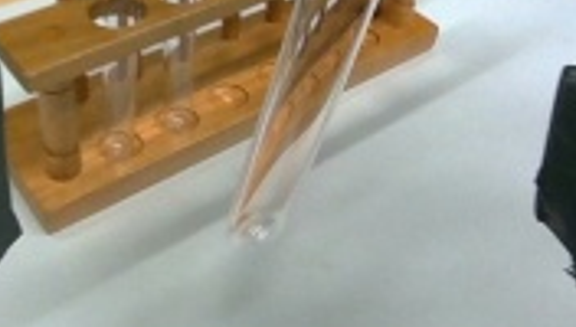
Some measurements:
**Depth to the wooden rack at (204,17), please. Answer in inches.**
10.8 inches

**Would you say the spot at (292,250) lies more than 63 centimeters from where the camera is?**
no

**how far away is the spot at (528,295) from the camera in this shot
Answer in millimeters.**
300 millimeters

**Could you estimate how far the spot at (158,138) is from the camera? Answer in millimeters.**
317 millimeters

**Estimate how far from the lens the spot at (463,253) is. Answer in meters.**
0.311 meters

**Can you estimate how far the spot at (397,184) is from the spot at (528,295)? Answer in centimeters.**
7.1 centimeters

